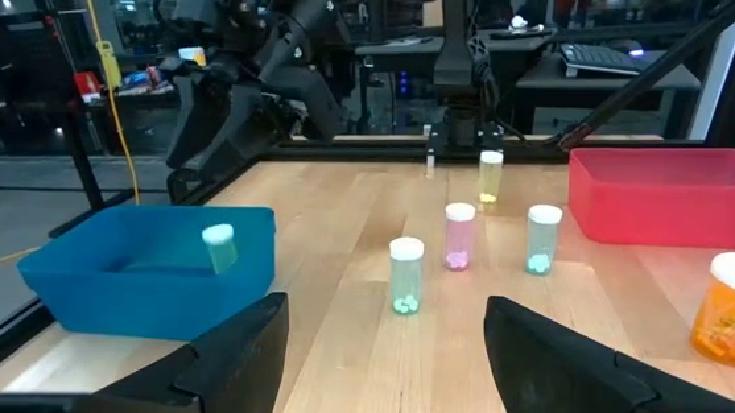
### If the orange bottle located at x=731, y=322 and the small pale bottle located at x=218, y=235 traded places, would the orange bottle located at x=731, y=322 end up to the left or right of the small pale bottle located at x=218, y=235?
left

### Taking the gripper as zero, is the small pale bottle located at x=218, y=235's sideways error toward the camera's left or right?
left

